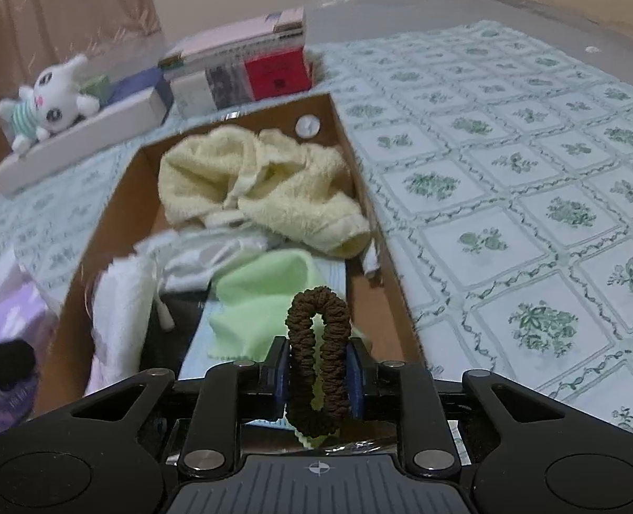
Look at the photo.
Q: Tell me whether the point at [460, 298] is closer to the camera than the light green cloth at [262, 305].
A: No.
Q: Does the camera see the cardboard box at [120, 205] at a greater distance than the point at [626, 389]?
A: Yes.
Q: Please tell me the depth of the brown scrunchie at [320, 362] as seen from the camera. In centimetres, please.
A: Its depth is about 12.7 centimetres.
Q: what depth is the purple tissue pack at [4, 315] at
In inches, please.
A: 9.0 inches from the camera.
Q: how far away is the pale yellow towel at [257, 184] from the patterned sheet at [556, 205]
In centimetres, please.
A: About 26.3 centimetres, straight-line.
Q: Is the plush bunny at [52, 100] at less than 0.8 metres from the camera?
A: Yes.
